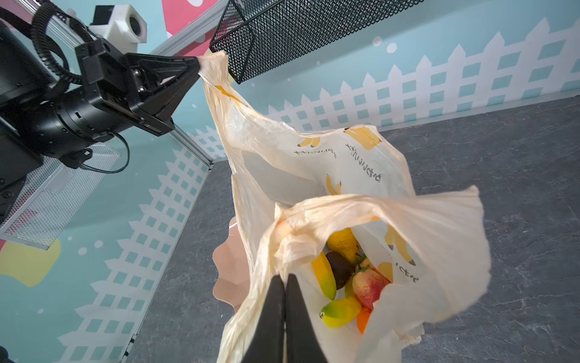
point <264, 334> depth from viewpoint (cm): 6
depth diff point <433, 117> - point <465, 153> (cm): 10
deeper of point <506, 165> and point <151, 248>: point <151, 248>
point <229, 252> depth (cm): 56
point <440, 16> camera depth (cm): 40
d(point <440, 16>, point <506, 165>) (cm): 31
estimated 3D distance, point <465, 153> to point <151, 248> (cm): 98
